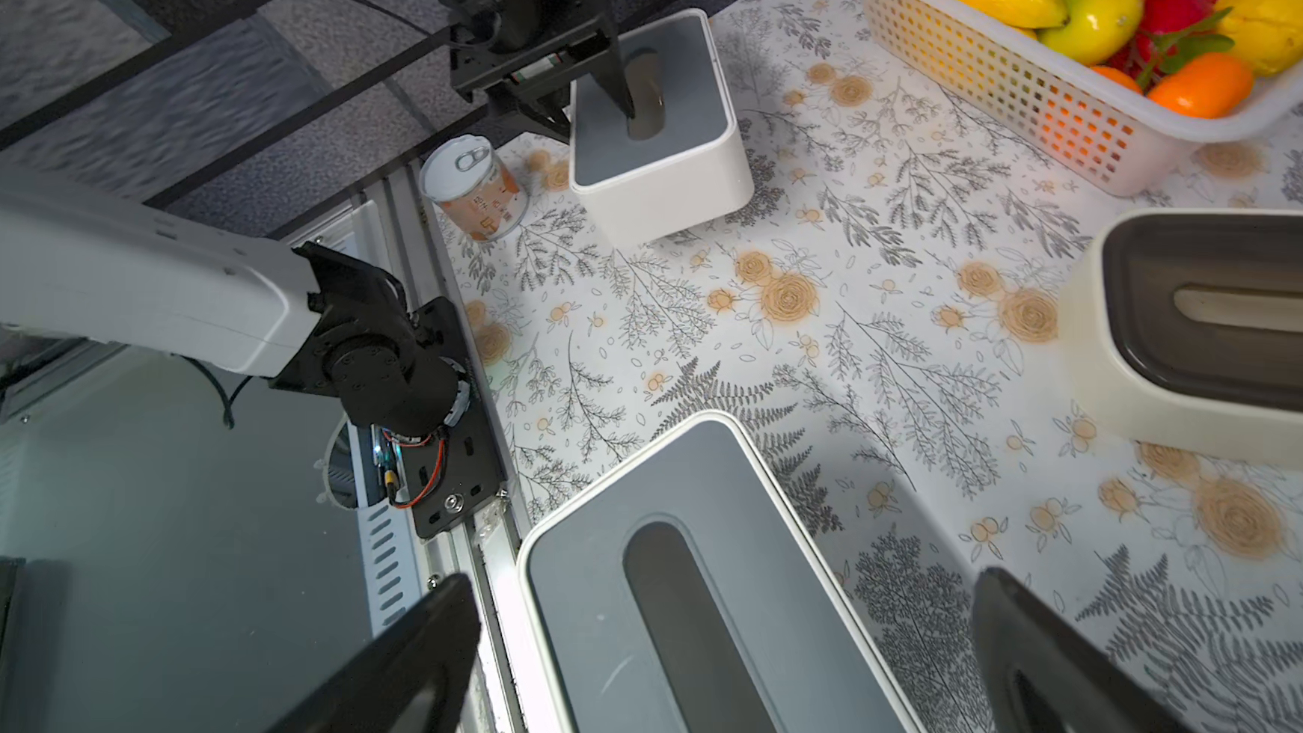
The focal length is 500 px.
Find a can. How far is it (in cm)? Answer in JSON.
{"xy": [466, 179], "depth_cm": 46.6}
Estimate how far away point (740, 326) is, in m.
0.402
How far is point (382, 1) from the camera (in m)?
0.492
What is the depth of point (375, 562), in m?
0.381
